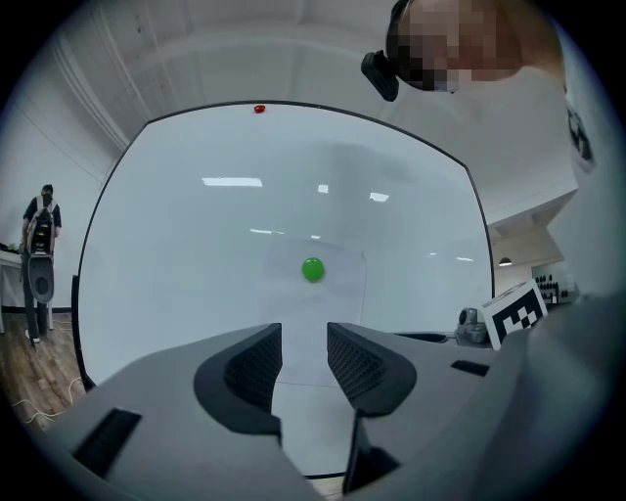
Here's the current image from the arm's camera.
Using depth, how far is the point at (263,220) from the point at (323,339) (cm)?

19.3

Where along the depth axis is the point at (333,309), counting from the camera (cm)?

19.9

Looking at this photo, would you say the point at (346,220) is nearer to the camera than the point at (323,339)? True or false?

false

The point at (240,271) — depth (cm)?

19.6

From where this photo was taken, how far away is the point at (188,168) (cm)?

22.2

How far away does the point at (392,179) sit from the point where this was shot (cm)?

26.2

how far apart the point at (333,309) and the point at (240,271)
(in cm)

14.2

Compute the norm of the vector from the point at (392,179) to the point at (346,220). (in cm)

14.9

